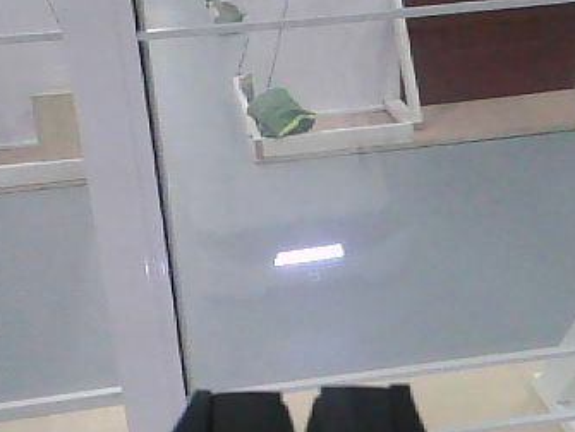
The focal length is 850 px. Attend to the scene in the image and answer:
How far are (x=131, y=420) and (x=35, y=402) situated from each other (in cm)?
12.6

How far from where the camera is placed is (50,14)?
91.8 centimetres

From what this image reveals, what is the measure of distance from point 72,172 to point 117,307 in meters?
0.17

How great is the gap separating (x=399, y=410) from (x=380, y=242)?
959mm

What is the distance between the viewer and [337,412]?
4.04 inches

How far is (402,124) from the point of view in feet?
3.30

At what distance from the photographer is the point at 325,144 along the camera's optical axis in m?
1.00

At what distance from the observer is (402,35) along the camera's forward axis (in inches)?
38.11

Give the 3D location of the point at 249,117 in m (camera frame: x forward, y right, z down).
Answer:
(0.982, -0.043, -0.113)

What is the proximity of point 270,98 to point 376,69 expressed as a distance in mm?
127

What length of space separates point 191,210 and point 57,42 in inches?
9.46

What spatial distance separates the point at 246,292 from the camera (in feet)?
3.47

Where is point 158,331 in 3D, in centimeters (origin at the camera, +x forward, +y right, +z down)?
(104.0, -15.7, 14.3)

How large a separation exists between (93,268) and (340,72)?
37.6cm

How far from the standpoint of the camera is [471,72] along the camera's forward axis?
99.4cm

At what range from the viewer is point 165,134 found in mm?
975

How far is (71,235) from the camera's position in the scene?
1009 mm

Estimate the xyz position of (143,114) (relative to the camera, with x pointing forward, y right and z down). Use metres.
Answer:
(0.943, -0.158, -0.112)
